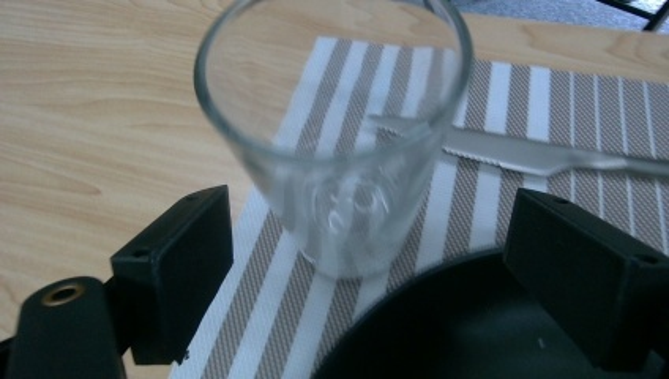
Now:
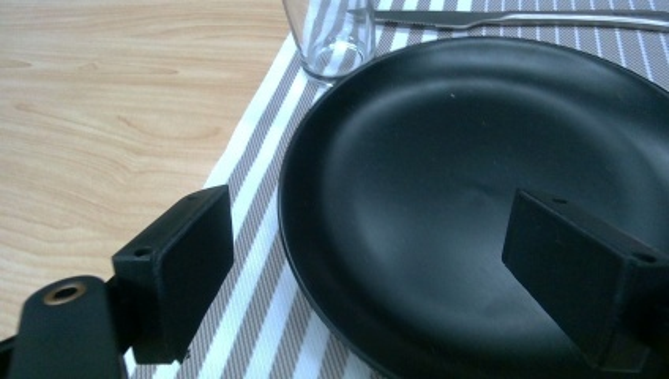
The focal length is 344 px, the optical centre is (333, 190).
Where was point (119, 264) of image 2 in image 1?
on the gripper
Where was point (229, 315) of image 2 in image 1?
out of view
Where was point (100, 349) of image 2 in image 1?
on the gripper
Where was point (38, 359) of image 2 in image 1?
on the gripper
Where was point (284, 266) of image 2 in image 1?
out of view
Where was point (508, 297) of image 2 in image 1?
out of view
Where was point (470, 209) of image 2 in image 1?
out of view
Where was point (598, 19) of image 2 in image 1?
out of view
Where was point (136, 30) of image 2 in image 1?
[46, 95]
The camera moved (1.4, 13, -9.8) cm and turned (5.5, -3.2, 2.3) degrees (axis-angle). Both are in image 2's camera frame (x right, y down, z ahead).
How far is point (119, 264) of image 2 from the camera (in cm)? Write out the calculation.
Match in image 1: it moves with the camera, so can't triangulate
Depth ≈ 6.3 cm
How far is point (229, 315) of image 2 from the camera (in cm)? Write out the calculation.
Match in image 1: out of view, so can't triangulate
Depth ≈ 17.8 cm
